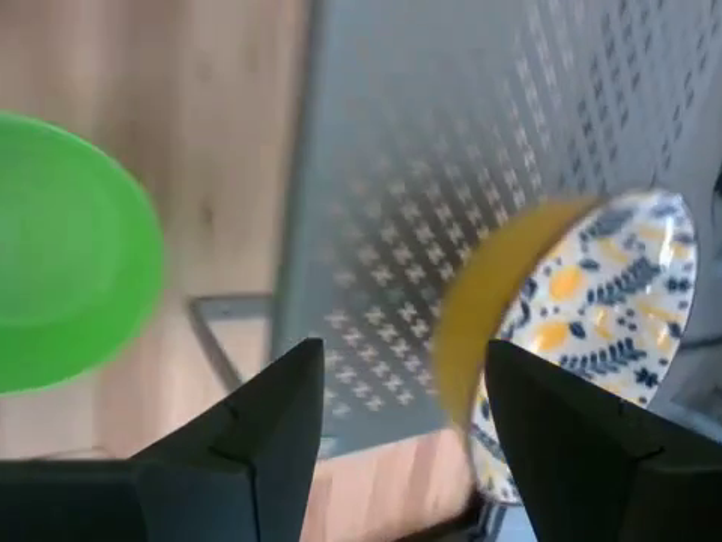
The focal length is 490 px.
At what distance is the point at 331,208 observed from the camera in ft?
0.536

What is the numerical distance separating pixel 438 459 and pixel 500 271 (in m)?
0.358

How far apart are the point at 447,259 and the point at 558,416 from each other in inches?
4.93

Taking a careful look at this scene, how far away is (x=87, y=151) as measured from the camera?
202 mm

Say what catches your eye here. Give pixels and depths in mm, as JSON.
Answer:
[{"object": "yellow-sided bowl", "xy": [582, 330], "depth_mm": 216}]

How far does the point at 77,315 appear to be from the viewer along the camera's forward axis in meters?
0.250

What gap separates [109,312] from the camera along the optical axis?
0.818ft

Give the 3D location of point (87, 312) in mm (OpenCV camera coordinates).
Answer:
(-143, 22, 252)

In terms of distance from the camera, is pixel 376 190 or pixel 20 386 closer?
pixel 376 190

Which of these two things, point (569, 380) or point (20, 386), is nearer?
point (569, 380)

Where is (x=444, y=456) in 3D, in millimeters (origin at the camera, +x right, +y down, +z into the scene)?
(81, 181, 471)

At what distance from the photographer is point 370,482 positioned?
1.392ft

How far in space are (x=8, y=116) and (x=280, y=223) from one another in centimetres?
14.6

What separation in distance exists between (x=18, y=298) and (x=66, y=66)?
0.114 meters

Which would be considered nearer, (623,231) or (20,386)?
(623,231)

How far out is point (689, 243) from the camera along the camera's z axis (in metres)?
0.185

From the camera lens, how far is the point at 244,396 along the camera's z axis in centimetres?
7.6

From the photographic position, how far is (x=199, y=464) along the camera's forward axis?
0.056m
